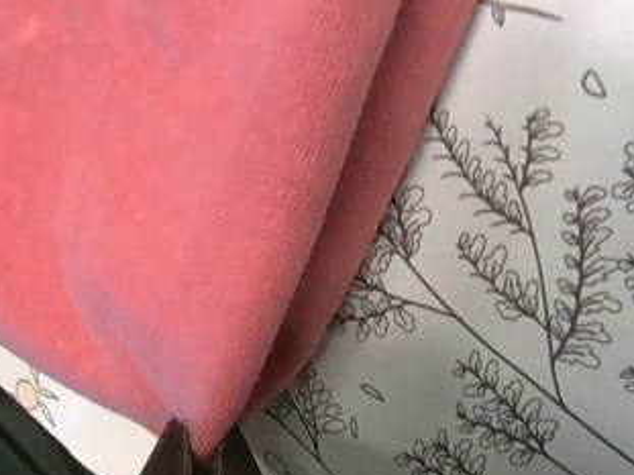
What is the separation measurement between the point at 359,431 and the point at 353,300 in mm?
24

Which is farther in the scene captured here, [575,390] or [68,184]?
[68,184]

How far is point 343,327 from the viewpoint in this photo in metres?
0.144

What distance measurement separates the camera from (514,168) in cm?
12.7

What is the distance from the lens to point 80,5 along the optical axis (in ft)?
0.500

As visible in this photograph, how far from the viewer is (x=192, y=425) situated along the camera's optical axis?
0.421ft

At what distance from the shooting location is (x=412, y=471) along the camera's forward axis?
0.139m

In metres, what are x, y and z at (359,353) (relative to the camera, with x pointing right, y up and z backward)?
(0.007, -0.021, -0.143)

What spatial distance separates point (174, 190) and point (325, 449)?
2.19 inches

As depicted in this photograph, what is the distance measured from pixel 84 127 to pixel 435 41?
2.65 inches

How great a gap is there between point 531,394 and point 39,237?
0.322 ft

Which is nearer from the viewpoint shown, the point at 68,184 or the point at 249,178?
the point at 249,178

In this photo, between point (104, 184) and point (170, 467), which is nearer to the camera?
point (170, 467)

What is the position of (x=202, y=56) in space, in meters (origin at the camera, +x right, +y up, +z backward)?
(-0.019, 0.029, -0.133)

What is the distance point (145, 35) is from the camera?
0.142 metres

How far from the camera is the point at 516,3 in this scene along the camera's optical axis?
0.125 m

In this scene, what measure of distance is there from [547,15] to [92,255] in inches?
3.35

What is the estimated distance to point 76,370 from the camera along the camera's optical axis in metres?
0.154

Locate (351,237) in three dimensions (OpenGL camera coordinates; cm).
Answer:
(0.5, 0.0, -13.3)

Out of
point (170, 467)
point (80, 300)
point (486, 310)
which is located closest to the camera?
point (170, 467)

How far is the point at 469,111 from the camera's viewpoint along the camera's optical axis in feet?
0.425

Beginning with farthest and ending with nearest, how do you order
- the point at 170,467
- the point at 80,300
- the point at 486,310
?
the point at 80,300, the point at 486,310, the point at 170,467

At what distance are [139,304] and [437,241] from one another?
5.1 centimetres
